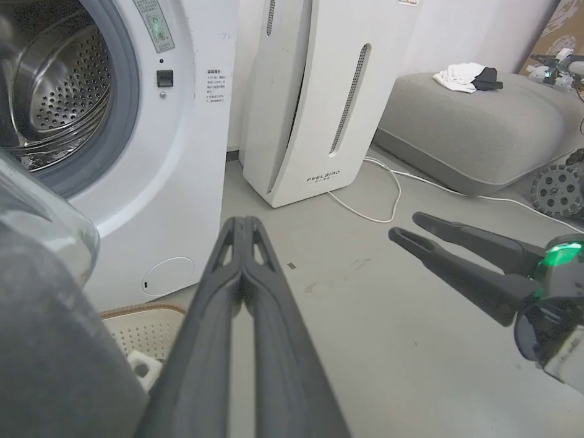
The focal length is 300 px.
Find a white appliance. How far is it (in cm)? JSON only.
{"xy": [336, 34], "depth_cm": 65.5}
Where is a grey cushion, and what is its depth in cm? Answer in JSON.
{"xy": [479, 137], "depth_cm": 96.6}
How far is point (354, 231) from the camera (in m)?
0.93
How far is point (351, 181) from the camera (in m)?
1.08
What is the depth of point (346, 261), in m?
0.83
